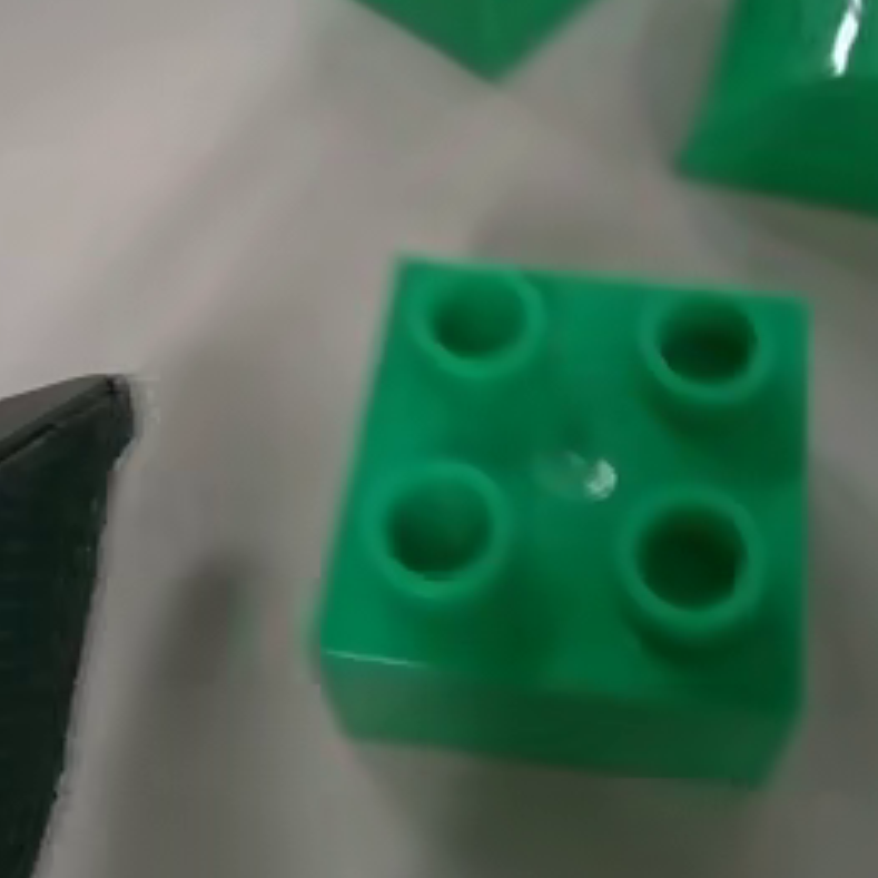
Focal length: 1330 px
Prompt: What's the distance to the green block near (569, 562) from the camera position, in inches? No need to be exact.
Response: 3 inches

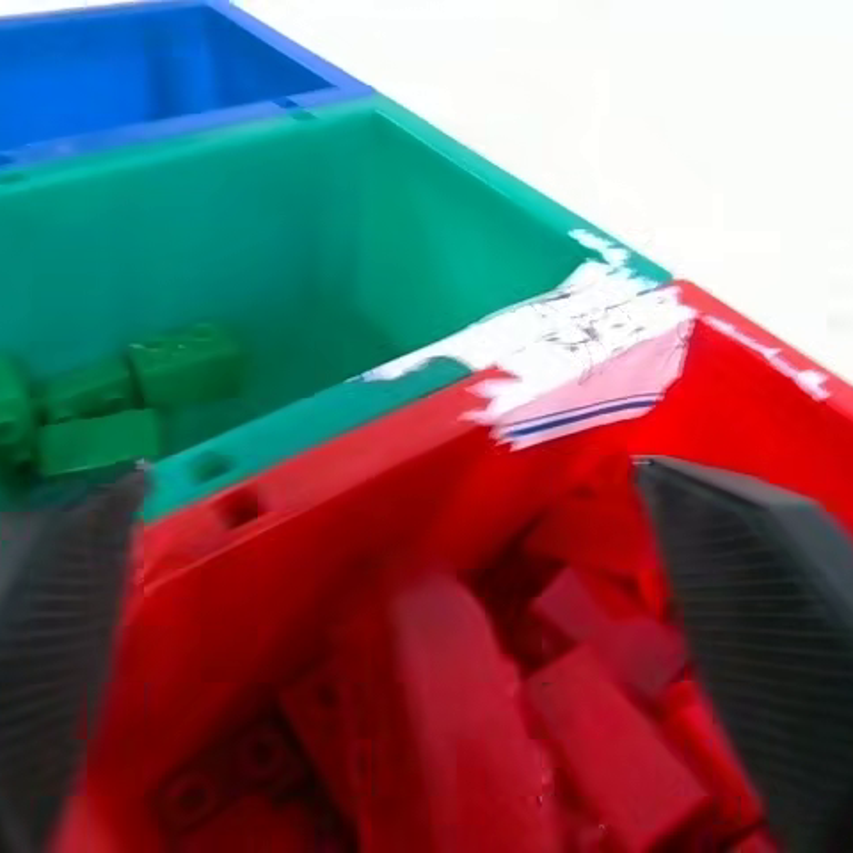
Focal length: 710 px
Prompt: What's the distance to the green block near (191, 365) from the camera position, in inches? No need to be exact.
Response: 9 inches

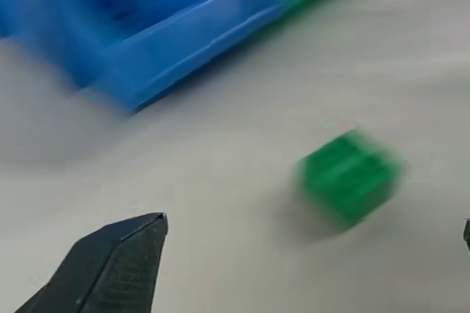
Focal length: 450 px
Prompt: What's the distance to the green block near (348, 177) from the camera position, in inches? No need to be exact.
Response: 8 inches

